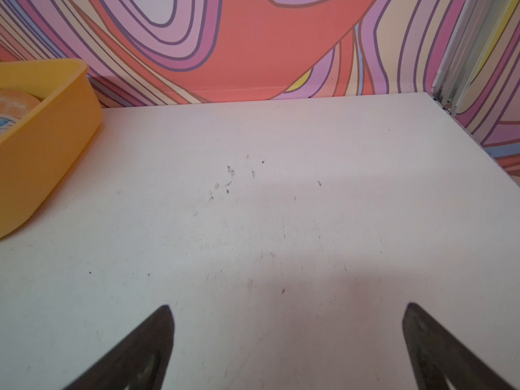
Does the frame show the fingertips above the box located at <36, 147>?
no
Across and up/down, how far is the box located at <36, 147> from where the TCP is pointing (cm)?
24.2 to the left, 1.7 up
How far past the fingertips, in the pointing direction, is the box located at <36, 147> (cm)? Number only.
14.7
